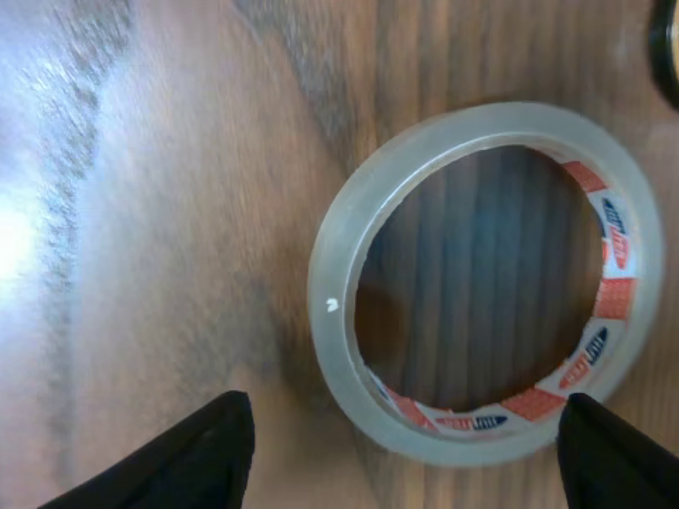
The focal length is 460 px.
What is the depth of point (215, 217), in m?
0.10
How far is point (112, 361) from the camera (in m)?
0.10
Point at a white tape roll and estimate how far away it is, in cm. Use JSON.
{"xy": [494, 433], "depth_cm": 12.5}
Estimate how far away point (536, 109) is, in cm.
10.7
